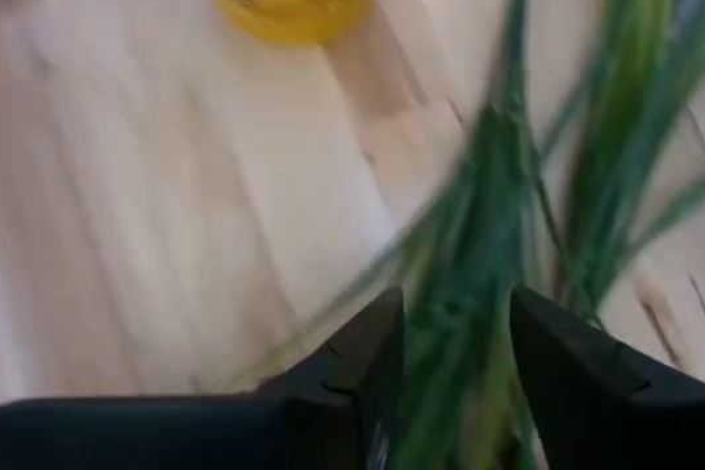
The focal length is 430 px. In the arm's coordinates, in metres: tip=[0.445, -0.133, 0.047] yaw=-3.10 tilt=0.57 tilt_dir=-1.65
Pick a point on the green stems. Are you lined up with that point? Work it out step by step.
Green stems: pixel (479, 299)
Where the gripper would land: (437, 312)
Gap right in the image: about 0.015 m
Gap up in the image: about 0.004 m
Image right, in the arm's axes = (cos(yaw), sin(yaw)) = (cos(-3.10), sin(-3.10)) = (-0.999, -0.042)
Image up, in the arm's axes = (-sin(yaw), cos(yaw)) = (0.042, -0.999)
Move = gap right * image right + gap up * image up = 0.015 * (-0.999, -0.042) + 0.004 * (0.042, -0.999) = (-0.015, -0.005) m
New position = tip + move = (0.445, -0.133) + (-0.015, -0.005) = (0.430, -0.138) m
Length of the move = sqrt((-0.015)^2 + (-0.005)^2) = 0.016 m
Lined up (within 0.02 m)? 0.016 < 0.02, so yes
